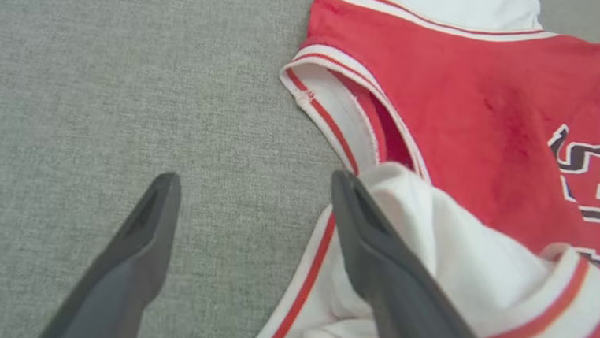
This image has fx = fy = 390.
Input: Out of the spot at <168, 107> and the spot at <201, 232>, which one is the farther away? Reply in plain English.
Output: Of the spot at <168, 107> and the spot at <201, 232>, the more remote from the camera is the spot at <168, 107>.
Input: Using depth, how far is the spot at <235, 75> from the spot at <168, 107>? Reply in plain English.
Output: From the spot at <235, 75> to the spot at <168, 107> it is 0.039m.
Input: Estimate the distance between the camera and the spot at <219, 98>. Reply in plain English.
Output: Measured from the camera, the spot at <219, 98> is 0.179m away.
Input: the spot at <291, 176> further than 0.4m from cam
Answer yes or no.
Output: no
Input: Please determine how far apart the spot at <313, 78> and the spot at <291, 176> are. Reply in plain English.
Output: The spot at <313, 78> and the spot at <291, 176> are 0.054m apart.
Input: What distance separates the spot at <235, 75> from the camera? Reply in plain English.
Output: The distance between the lens and the spot at <235, 75> is 0.188m.
Input: How far back from the lens is the spot at <313, 78>? Reply in plain English.
Output: Measured from the camera, the spot at <313, 78> is 0.191m away.
